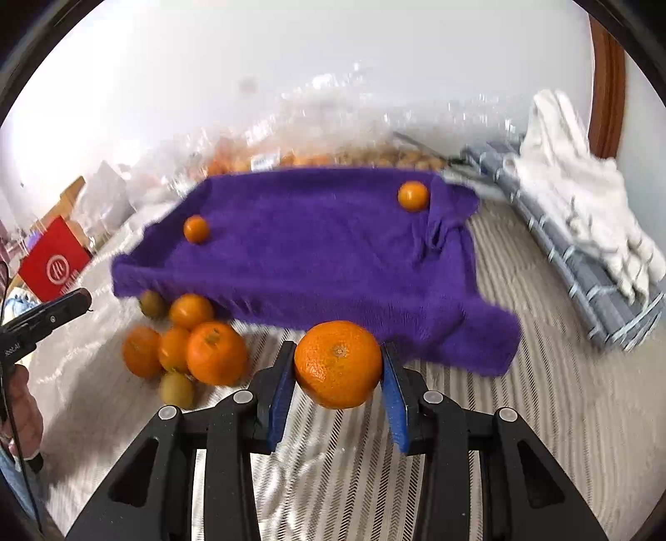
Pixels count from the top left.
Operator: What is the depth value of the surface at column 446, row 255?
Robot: approx. 0.175 m
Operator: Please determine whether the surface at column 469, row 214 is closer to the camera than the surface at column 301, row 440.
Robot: no
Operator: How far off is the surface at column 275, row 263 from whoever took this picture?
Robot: approx. 0.225 m
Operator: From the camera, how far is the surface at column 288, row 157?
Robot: approx. 0.354 m
